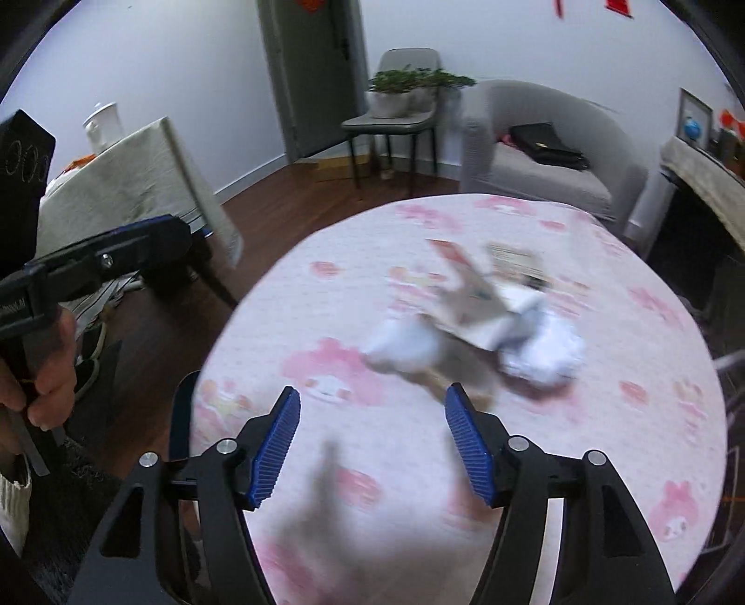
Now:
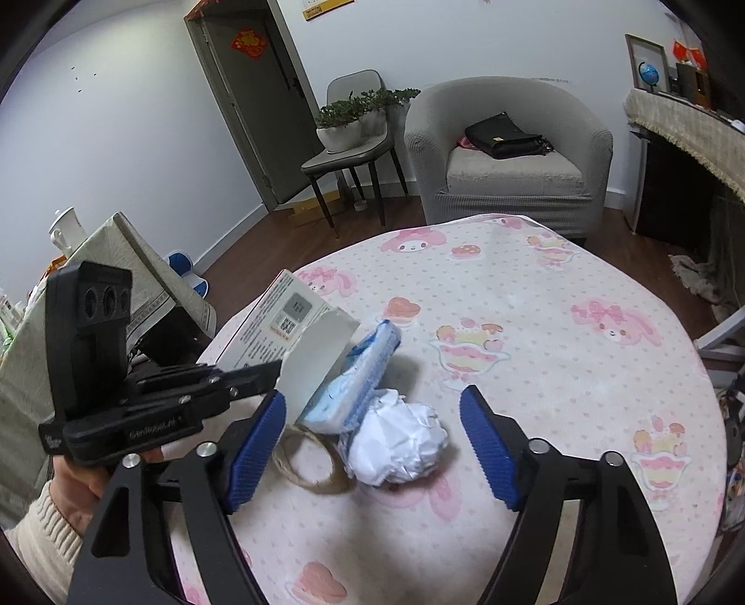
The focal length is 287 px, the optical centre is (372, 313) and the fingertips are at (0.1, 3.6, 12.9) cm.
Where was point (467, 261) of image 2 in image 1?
[553, 233]
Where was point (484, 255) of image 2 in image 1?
[566, 232]
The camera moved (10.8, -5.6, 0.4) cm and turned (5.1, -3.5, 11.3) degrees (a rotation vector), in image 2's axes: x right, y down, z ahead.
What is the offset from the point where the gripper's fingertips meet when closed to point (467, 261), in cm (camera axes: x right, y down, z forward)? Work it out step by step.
Same point in image 1: (553, 233)
Lens distortion: too large to triangulate
Depth ≈ 24.9 cm
Right of the camera ≈ 8.7 cm
Down from the camera ≈ -4.8 cm
Offset = (right, down, depth) - fingertips = (8.7, -4.8, 24.9) - (0.1, 3.6, 12.9) = (8.6, -8.4, 12.0) cm
Would the fingertips close on that exact spot? no
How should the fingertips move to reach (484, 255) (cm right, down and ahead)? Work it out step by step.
Same point in image 1: (566, 232)
Lens distortion: too large to triangulate
Depth ≈ 24.6 cm
Right of the camera ≈ 10.4 cm
Down from the camera ≈ -5.4 cm
Offset = (right, down, depth) - fingertips = (10.4, -5.4, 24.6) - (0.1, 3.6, 12.9) = (10.3, -9.0, 11.7) cm
Would the fingertips close on that exact spot? no
